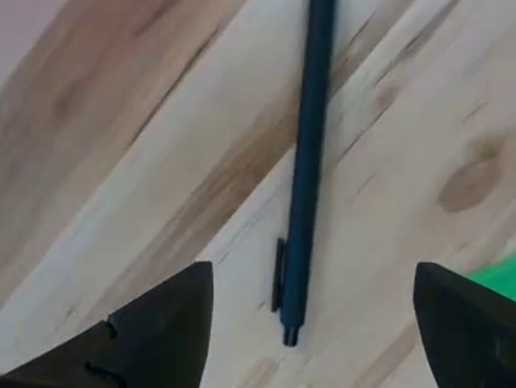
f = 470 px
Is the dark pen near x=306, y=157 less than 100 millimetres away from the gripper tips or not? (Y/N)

Y.

